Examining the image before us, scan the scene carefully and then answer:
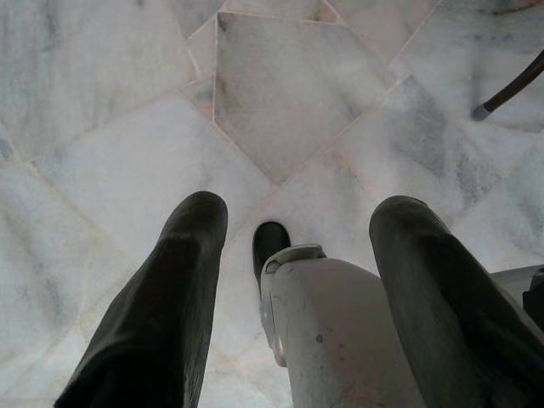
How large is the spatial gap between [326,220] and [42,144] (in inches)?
21.59

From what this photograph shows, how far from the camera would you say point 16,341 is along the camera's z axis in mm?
635

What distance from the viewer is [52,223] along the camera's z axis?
0.638 m

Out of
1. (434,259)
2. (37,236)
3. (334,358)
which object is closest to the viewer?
(434,259)

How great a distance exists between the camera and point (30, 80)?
2.115 ft

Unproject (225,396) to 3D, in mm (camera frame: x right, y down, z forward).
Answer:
(-87, 356, 642)

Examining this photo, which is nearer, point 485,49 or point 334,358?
point 334,358

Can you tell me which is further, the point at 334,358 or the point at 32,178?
the point at 32,178

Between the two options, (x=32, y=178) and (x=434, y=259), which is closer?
(x=434, y=259)

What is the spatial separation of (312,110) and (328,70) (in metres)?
0.084

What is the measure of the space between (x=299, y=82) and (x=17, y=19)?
54.0 cm

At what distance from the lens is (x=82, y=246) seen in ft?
2.094

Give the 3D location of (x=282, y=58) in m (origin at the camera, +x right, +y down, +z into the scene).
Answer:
(0.019, -0.279, 0.657)

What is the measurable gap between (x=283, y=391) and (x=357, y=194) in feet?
1.290

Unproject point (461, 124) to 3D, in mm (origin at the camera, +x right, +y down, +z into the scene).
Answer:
(368, -156, 667)

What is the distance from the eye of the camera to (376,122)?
2.169ft

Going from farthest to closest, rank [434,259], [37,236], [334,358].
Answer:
1. [37,236]
2. [334,358]
3. [434,259]

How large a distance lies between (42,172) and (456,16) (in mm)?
843

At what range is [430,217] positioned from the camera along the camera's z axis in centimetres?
8.8

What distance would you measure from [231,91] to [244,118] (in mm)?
57

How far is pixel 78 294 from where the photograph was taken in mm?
637

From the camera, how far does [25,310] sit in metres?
0.636

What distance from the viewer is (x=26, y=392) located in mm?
635
